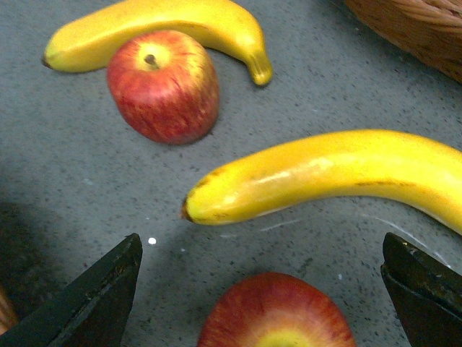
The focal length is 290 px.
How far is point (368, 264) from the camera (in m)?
0.173
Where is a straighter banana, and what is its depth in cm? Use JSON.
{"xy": [414, 170], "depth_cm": 16.0}
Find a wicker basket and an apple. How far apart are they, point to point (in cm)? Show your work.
Wicker basket: pixel (424, 27), depth ≈ 19.3 cm
Apple: pixel (162, 79), depth ≈ 16.5 cm
Difference across the image ≈ 17.6 cm
Depth difference = 19.3 - 16.5 = 2.8 cm
Distance = √(difference across the image² + depth difference²) = √(17.6² + 2.8²) = 17.8 cm
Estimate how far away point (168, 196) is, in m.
0.201
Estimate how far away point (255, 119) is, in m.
0.222
